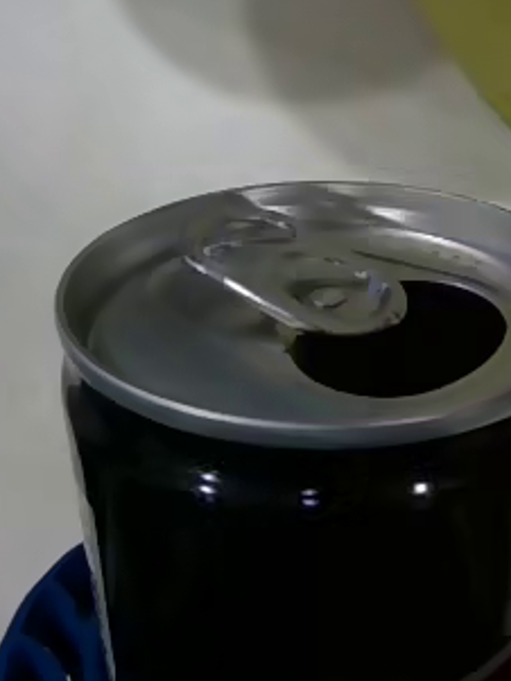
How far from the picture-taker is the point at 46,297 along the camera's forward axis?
41.5 centimetres

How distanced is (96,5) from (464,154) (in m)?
0.20

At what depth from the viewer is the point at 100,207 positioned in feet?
1.35

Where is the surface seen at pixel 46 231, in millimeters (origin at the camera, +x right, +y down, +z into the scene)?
(-97, -51, 418)

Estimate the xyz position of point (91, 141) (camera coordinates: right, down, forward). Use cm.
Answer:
(-7.6, -9.4, 41.5)

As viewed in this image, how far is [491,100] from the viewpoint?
0.33 meters

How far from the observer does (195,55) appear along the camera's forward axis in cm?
40.2

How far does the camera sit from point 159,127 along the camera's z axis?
40.5 cm

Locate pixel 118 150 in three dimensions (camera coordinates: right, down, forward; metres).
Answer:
(-0.063, -0.088, 0.410)

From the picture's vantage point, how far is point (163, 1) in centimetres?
41.0

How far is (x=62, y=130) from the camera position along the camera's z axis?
0.42 m

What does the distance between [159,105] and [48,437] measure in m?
0.16

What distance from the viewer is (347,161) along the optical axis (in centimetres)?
37.4

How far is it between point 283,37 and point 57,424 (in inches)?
7.85

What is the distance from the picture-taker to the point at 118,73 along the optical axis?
414mm
